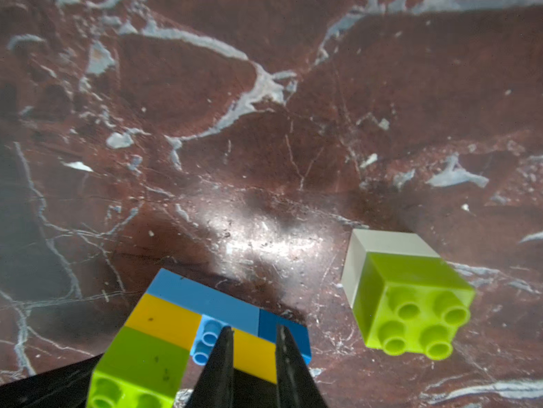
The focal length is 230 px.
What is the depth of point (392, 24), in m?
0.088
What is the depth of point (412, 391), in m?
0.160
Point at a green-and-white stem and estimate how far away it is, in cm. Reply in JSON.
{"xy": [404, 295], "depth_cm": 8.4}
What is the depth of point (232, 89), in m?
0.101
